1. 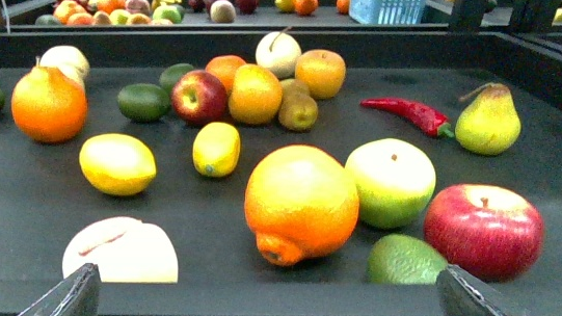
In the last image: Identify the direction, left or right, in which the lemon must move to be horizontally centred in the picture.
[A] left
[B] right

B

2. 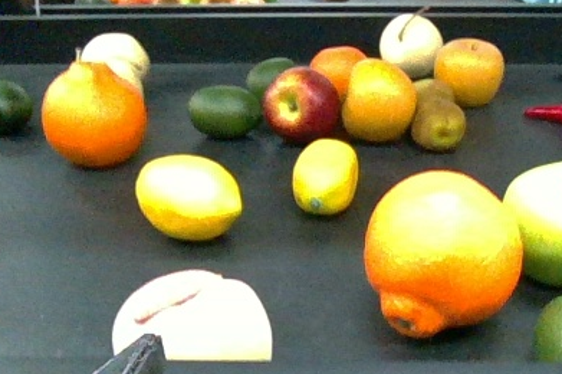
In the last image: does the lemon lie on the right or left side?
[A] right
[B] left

B

